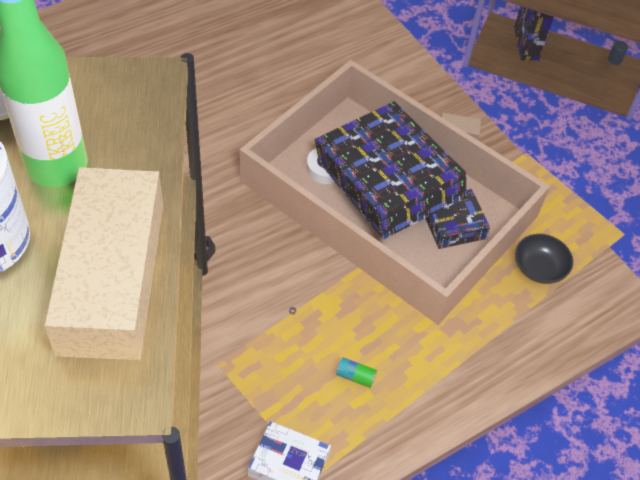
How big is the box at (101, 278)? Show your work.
Real size ≈ 17.3 cm
Opposite edges: (90, 357), (118, 169)
Size in pixels = sqrt((118 - 90)^2 + (357 - 169)^2) = 190 px
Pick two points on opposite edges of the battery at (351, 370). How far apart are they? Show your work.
Real size ≈ 5.2 cm
Opposite edges: (338, 365), (374, 379)
Size in pixels = sqrt((374 - 338)^2 + (379 - 365)^2) = 39 px
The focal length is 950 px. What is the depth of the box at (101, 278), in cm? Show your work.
Depth = focal length * real size / size in pixels = 950 * 17.3 / 190 = 86.5 cm
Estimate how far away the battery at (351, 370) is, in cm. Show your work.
Depth = focal length * real size / size in pixels = 950 * 5.2 / 39 = 126.7 cm
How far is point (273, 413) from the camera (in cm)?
124.7
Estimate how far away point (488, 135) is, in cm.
155.4
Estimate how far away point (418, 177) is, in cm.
135.1
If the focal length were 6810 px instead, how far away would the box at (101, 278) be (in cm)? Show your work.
Depth = focal length * real size / size in pixels = 6810 * 17.3 / 190 = 620.1 cm
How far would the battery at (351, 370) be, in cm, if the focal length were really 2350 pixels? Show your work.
Depth = focal length * real size / size in pixels = 2350 * 5.2 / 39 = 313.3 cm
